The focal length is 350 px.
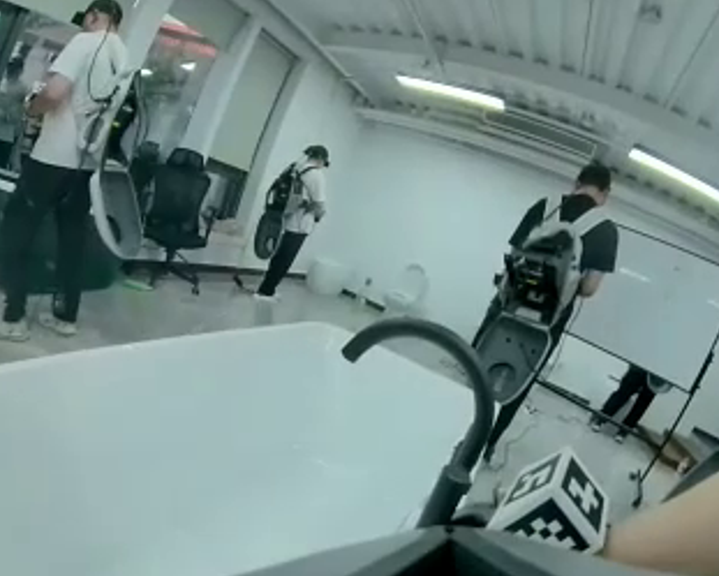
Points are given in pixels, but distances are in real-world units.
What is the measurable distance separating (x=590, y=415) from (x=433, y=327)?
11.864ft

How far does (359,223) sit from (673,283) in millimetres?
3824

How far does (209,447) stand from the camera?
2.895ft

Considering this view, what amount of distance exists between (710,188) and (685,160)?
1.732 feet

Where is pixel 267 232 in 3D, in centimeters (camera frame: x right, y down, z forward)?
(-89.6, -54.2, 350.4)

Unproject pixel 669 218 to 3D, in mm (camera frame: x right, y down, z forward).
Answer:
(3181, -909, 2815)

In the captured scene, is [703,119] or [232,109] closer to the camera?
[703,119]

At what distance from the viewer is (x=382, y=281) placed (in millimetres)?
4669

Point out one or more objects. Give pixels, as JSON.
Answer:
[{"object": "spout", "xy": [482, 408]}]

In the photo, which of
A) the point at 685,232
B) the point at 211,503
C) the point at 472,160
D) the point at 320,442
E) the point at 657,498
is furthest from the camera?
the point at 472,160

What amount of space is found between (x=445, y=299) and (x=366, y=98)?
9.382ft

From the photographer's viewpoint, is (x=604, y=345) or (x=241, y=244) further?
(x=241, y=244)

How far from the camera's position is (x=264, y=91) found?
3.691m

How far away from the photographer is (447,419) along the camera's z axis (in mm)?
1054

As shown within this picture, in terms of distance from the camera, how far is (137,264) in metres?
2.956

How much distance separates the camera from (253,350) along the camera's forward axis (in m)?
1.010

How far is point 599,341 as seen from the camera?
1.979m

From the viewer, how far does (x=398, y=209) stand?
4.607 meters
